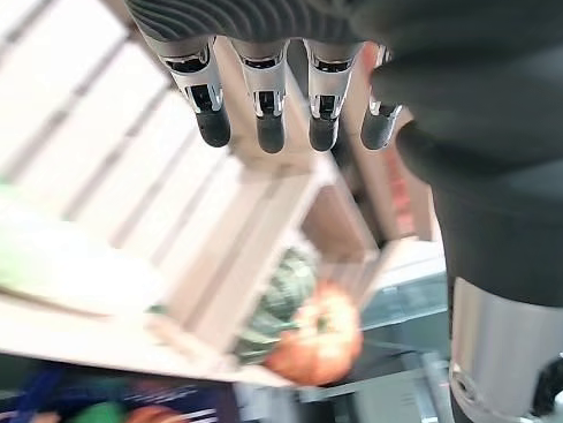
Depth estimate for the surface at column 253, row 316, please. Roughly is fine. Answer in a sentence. Relative to the camera, the surface at column 253, row 316 sits at a depth of 52 centimeters.
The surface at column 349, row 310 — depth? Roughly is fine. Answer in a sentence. The surface at column 349, row 310 is at a depth of 77 centimeters.
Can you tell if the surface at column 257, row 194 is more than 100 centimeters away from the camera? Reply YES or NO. NO
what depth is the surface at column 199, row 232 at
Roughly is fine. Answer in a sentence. The surface at column 199, row 232 is at a depth of 59 centimeters.
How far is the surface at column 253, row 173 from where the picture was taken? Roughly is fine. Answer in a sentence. In camera coordinates, the surface at column 253, row 173 has a depth of 63 centimeters.
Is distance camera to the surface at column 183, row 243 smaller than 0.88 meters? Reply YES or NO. YES
